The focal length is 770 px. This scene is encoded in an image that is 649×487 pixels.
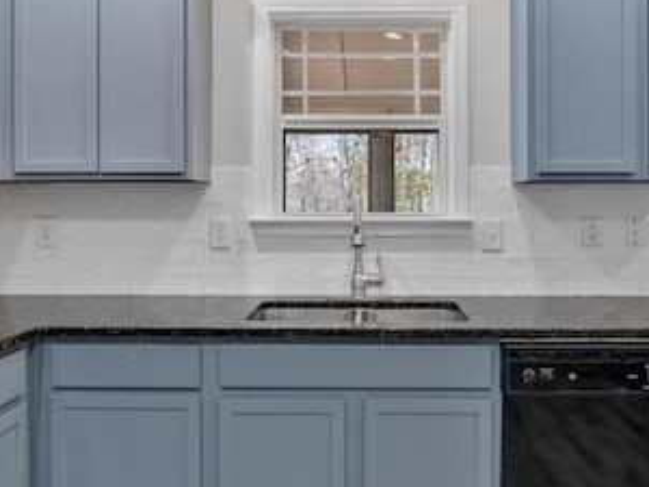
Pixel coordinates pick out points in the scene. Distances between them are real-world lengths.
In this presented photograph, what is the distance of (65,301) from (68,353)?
60 cm

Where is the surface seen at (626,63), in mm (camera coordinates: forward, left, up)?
(2786, -1120, 666)

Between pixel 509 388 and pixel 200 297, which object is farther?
pixel 200 297

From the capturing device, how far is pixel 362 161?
3367 millimetres

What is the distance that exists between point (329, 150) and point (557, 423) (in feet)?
4.99

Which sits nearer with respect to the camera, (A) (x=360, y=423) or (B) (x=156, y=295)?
(A) (x=360, y=423)

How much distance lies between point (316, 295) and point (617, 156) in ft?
4.35

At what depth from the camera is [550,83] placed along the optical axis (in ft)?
9.27

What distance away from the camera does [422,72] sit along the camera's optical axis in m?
3.33

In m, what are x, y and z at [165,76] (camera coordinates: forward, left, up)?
(2.90, 0.59, 0.63)

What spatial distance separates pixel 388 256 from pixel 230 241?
67 cm

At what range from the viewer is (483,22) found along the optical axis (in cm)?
318

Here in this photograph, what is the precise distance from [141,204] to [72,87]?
0.58 metres

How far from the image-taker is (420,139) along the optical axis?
334 centimetres

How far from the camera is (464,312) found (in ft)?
9.22

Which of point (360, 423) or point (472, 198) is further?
point (472, 198)

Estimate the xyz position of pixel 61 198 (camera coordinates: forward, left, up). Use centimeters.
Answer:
(330, 110, 19)

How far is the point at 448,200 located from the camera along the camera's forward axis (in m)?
3.26

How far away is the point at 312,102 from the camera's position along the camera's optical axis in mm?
3365

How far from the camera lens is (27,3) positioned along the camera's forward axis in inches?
114

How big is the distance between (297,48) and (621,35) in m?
1.35
